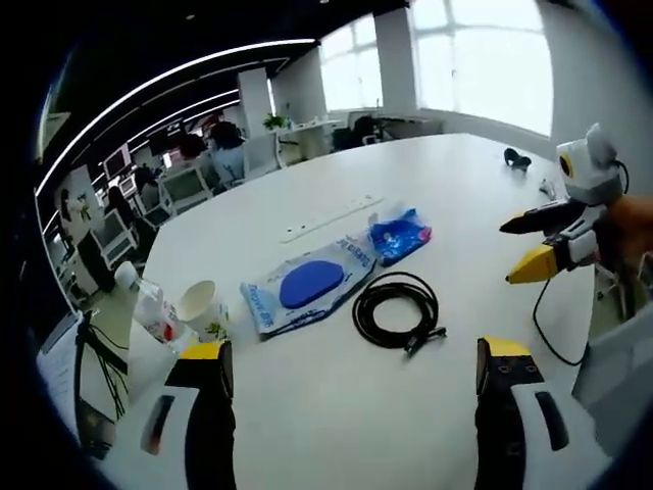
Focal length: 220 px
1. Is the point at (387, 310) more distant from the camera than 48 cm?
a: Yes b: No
b: No
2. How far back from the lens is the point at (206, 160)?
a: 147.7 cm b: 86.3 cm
a: 147.7 cm
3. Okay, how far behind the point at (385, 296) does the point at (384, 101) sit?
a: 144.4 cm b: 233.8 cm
b: 233.8 cm
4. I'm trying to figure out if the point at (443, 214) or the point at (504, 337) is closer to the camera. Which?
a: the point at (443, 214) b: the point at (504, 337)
b: the point at (504, 337)
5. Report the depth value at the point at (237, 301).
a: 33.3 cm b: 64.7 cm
a: 33.3 cm
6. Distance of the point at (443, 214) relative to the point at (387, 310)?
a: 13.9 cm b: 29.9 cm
b: 29.9 cm
